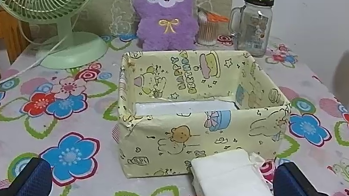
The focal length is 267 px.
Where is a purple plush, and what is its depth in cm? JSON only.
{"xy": [165, 13], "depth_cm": 56.8}
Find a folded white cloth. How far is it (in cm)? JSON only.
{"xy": [229, 188], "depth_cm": 24.1}
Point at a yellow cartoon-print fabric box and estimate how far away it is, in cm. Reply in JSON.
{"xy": [201, 123], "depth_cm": 26.4}
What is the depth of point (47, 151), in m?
0.345
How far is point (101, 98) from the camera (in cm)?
45.9
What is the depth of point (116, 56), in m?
0.598
